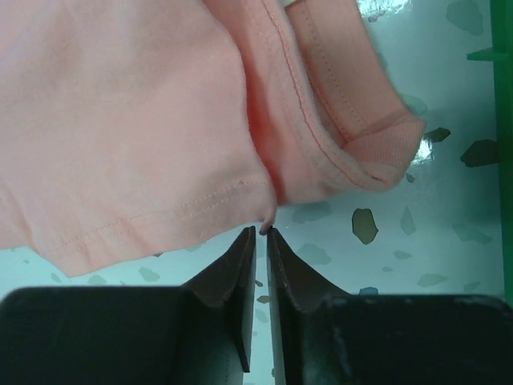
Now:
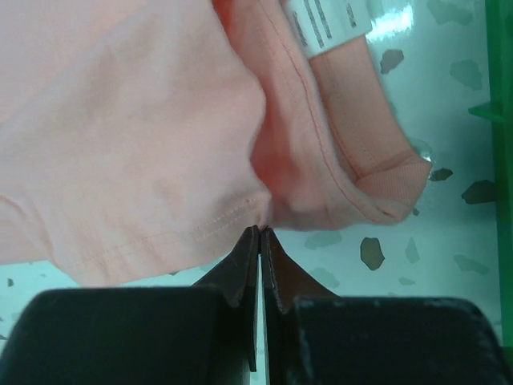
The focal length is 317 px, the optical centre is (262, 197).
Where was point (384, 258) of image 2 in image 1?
[378, 230]
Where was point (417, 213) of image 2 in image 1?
[412, 180]
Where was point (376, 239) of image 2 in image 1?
[368, 210]
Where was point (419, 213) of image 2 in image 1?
[414, 180]
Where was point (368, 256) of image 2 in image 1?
[360, 228]
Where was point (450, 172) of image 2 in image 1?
[448, 132]
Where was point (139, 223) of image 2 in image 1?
[117, 201]
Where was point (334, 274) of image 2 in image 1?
[325, 250]
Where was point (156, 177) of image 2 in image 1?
[131, 151]
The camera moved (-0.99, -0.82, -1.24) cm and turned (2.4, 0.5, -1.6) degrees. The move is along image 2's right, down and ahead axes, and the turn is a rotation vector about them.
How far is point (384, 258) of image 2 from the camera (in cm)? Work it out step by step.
Match in image 1: (378, 230)
Lens distortion: small
Corrected for the turn = (378, 230) rotated by (-2.4, -0.5, 1.6) degrees = (374, 247)
Disparity in y = 247 - 258 = -11 px
Pixels from centre = 247 - 197 = 50 px
Depth = (focal length · move down - pixels from centre · move ahead) / disparity = (317 · (-0.82) - 50 · (-1.24)) / (-11) = (-259.94 - (-62)) / (-11) = -197.94 / (-11) = 18.0 cm
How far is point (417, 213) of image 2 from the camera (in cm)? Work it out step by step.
Match in image 1: (412, 180)
Lens distortion: small
Corrected for the turn = (412, 180) rotated by (-2.4, -0.5, 1.6) degrees = (409, 197)
Disparity in y = 197 - 213 = -16 px
Pixels from centre = 197 - 197 = 0 px
Depth = (focal length · move down - pixels from centre · move ahead) / disparity = (317 · (-0.82) - 0 · (-1.24)) / (-16) = (-259.94 - 0) / (-16) = -259.94 / (-16) = 16.2 cm
